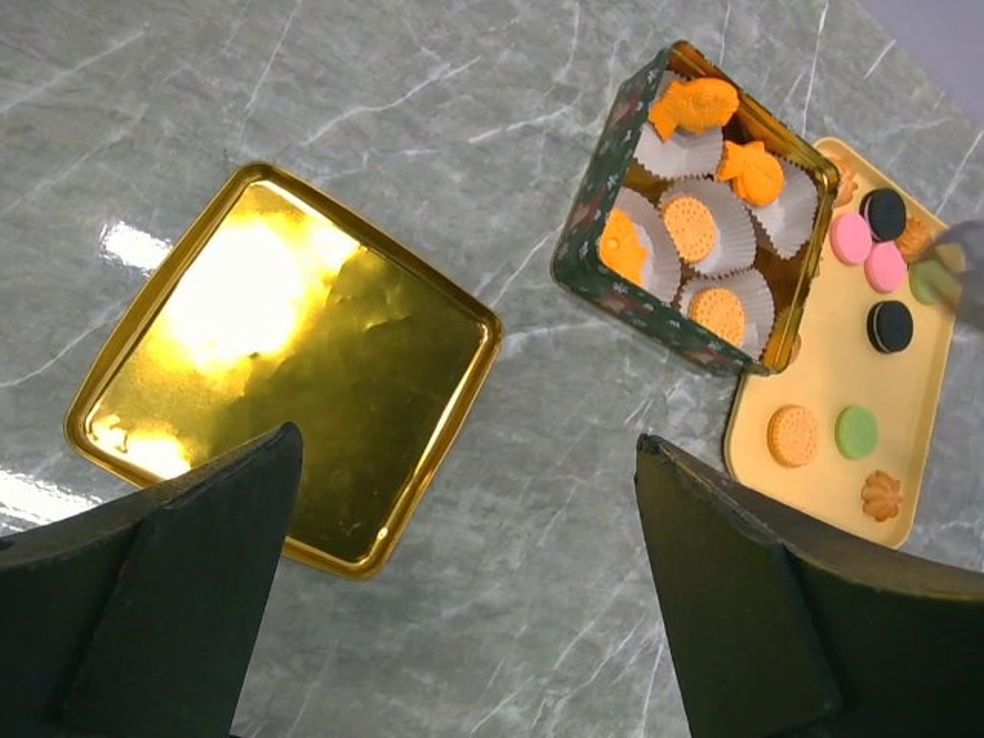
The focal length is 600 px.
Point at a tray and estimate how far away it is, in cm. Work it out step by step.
Pixel: (285, 311)
Edges: (143, 291), (441, 456)
Size in pixels = sqrt((441 - 143)^2 + (456 - 291)^2) = 341 px
Real size: about 18.2 cm
Distance from the camera = focal length * real size / size in pixels = 600 * 18.2 / 341 = 32.0 cm
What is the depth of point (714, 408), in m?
0.450
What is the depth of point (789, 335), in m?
0.420
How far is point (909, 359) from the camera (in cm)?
53.9
